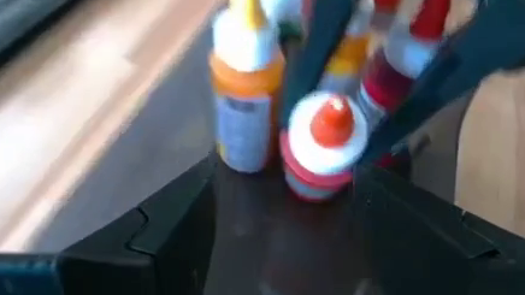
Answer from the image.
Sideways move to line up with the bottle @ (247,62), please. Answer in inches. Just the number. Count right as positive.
-0.6

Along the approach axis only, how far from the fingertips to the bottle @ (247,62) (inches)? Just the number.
2.8

